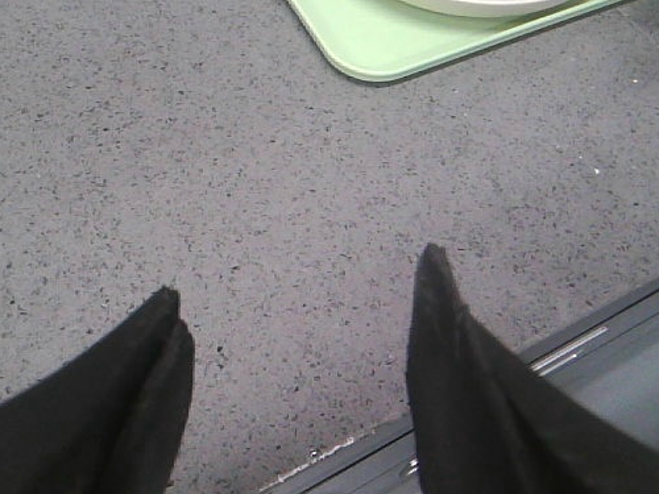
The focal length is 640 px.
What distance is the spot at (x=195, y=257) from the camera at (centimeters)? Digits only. 32.5
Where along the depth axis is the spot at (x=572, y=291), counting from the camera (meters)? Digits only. 0.331
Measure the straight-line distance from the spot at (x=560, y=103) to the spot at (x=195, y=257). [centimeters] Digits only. 23.6
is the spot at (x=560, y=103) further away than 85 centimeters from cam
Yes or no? No
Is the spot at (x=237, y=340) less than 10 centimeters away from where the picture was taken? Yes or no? No
